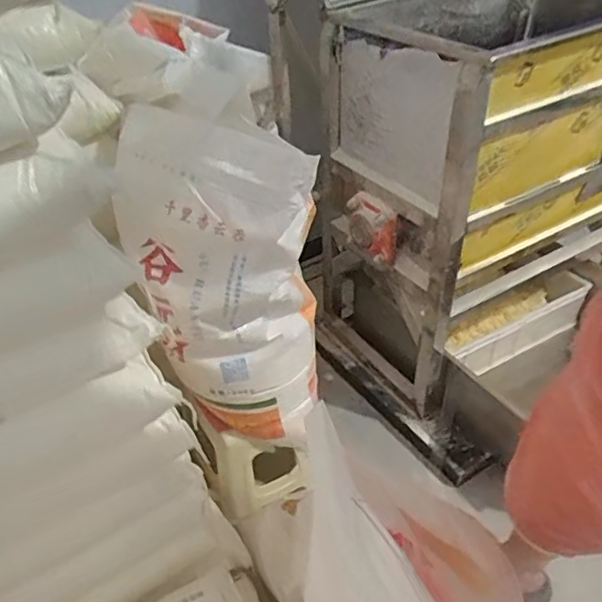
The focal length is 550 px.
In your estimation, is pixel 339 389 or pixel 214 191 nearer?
pixel 214 191

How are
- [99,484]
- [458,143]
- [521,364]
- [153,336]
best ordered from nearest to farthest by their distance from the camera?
1. [153,336]
2. [99,484]
3. [458,143]
4. [521,364]

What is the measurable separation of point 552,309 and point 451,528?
0.979 meters

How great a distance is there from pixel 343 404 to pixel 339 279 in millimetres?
366

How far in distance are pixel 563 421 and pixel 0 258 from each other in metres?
0.701

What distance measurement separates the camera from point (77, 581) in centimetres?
88.7

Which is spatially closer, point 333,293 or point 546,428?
point 546,428

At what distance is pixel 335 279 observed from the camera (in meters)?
1.638

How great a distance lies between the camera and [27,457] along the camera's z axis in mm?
713

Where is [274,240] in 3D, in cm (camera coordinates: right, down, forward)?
(-3.9, -8.7, 79.4)

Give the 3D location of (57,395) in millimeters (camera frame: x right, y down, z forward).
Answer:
(-320, 124, 702)

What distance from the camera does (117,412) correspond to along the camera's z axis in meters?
0.764

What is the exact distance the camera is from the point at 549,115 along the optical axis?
108.9 centimetres

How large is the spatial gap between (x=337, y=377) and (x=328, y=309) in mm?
216

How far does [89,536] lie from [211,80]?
82.6 centimetres

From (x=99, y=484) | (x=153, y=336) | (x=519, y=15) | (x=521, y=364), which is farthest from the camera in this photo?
(x=521, y=364)

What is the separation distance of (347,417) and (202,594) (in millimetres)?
688

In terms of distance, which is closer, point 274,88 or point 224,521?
point 224,521

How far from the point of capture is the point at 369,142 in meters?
1.281

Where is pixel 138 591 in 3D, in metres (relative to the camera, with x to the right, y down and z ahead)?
(-0.300, 0.538, 0.990)

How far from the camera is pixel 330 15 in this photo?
122.2 cm

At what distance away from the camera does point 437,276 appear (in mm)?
1180

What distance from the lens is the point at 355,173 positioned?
136.9cm
